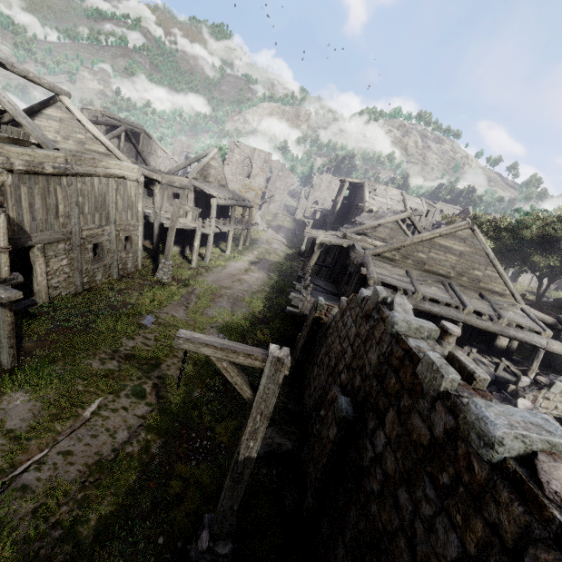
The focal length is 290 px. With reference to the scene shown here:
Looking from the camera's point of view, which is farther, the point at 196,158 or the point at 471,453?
the point at 196,158

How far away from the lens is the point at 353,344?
689 centimetres

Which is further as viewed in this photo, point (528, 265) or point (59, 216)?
point (528, 265)

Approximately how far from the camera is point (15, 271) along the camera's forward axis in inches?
515

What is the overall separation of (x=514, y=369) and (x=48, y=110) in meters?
27.8

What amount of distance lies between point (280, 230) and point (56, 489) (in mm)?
46846

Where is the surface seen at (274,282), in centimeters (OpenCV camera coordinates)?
(-51, 14, 2300)

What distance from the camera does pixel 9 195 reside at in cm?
945

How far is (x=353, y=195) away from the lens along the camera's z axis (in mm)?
40016

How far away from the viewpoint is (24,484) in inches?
221

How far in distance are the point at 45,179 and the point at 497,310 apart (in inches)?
778

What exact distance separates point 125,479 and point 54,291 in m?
9.03

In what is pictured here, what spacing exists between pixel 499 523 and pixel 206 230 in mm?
21423

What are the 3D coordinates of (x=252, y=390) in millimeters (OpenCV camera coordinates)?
(-397, 1546, 4076)

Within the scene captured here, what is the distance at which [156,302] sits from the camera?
14048 mm

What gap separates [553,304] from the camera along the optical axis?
28382 millimetres

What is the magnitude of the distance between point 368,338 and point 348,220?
3366 cm

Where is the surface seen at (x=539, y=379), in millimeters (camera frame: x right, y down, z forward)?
(10433, 3990, 11741)

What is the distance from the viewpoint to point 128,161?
50.8 feet

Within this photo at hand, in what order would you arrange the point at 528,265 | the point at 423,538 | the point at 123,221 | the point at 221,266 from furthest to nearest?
the point at 528,265 > the point at 221,266 > the point at 123,221 > the point at 423,538

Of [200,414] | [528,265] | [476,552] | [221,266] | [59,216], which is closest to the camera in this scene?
[476,552]

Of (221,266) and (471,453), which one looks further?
(221,266)

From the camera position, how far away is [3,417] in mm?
6690
